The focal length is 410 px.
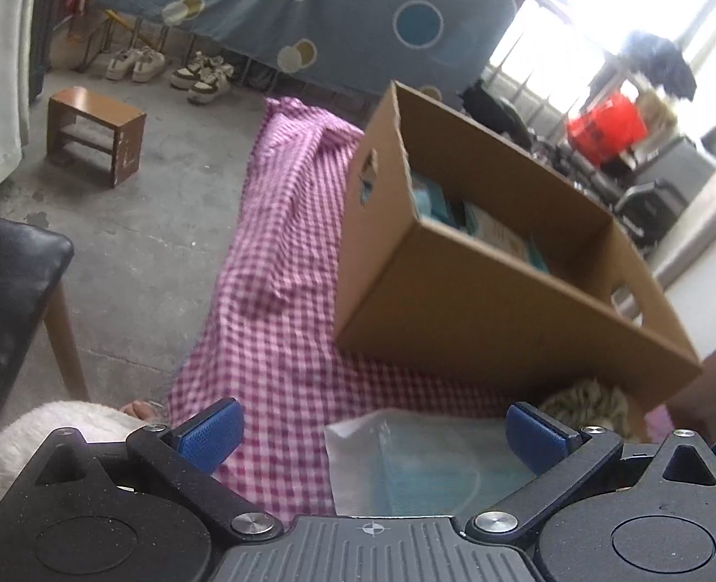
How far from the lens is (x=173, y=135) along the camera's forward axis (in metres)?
1.170

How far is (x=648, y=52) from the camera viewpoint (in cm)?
109.1

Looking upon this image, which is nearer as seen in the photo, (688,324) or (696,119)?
(688,324)

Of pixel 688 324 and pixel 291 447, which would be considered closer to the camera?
pixel 291 447

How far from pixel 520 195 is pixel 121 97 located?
4.680ft

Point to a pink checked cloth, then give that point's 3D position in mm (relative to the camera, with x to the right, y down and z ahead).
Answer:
(285, 296), at (-51, 4, 285)

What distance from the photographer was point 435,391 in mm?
289

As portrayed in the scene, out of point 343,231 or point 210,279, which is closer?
point 343,231

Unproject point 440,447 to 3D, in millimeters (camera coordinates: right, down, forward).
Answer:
(50, 94, 232)

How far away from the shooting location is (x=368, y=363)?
0.281m

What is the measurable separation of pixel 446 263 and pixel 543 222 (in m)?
0.357

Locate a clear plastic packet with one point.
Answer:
(412,467)

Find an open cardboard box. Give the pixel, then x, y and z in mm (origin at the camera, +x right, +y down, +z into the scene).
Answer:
(484,307), at (77, 10, 243)

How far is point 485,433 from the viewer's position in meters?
0.245

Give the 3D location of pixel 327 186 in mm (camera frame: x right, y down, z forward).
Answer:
(-32, -106, 411)

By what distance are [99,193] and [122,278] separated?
302 mm

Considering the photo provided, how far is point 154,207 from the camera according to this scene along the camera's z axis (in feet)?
3.038

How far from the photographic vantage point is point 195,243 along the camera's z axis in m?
0.907

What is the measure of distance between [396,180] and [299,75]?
1586mm

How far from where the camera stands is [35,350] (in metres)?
0.567

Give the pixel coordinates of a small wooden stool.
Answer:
(93, 132)
